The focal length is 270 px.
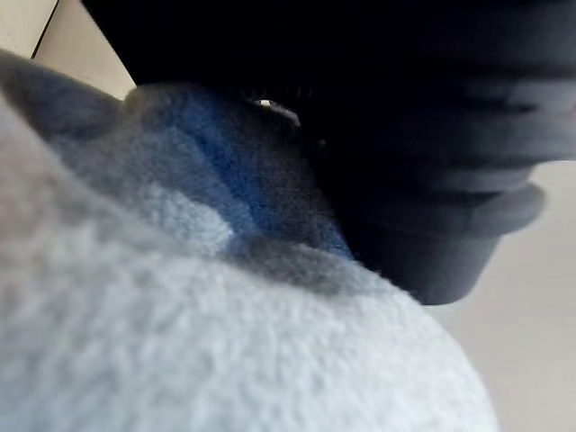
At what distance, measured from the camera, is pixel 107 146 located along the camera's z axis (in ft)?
0.197

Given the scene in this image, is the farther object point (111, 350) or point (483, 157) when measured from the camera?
point (483, 157)

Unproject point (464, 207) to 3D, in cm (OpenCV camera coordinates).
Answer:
(4.0, -0.4, 6.4)

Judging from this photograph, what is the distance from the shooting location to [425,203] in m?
0.065

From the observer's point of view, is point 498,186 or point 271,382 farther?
point 498,186

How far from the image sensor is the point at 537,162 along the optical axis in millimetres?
62

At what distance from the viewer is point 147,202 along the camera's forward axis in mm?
53

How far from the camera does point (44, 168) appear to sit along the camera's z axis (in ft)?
0.130

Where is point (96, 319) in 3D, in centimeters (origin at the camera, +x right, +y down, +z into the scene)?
(-2.5, 1.2, 3.5)

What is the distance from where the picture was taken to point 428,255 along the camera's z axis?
0.236 ft

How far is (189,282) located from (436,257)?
0.204 feet

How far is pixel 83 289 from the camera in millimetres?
35

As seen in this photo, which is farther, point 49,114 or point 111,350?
point 49,114

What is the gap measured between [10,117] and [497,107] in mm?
86

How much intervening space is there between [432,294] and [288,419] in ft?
0.183

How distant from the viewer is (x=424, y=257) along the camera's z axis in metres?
0.072

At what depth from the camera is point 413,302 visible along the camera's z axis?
0.066 m

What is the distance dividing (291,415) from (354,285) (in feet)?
0.089

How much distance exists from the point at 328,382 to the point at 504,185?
5.8 centimetres

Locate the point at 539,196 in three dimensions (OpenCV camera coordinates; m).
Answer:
(0.065, -0.008, 0.072)

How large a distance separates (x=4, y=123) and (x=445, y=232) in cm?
8.6
